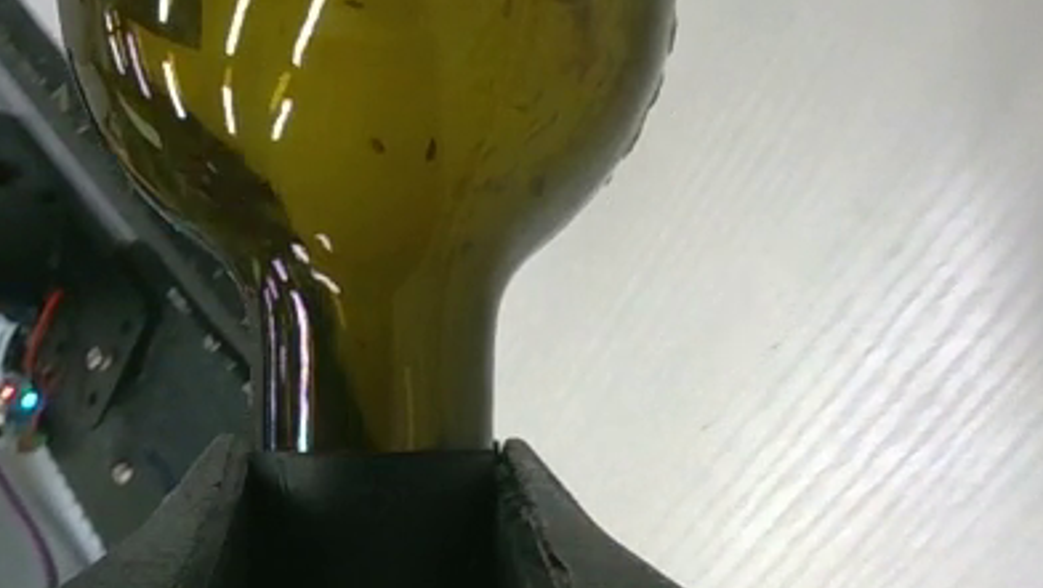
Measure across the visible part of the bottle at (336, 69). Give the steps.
Physical span: about 6.4 cm
Edge pixels: (78, 69), (658, 69)
Span in pixels = 658 - 78 = 580 px
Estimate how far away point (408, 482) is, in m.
0.119
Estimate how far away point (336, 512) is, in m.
0.118
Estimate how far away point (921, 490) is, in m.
0.270
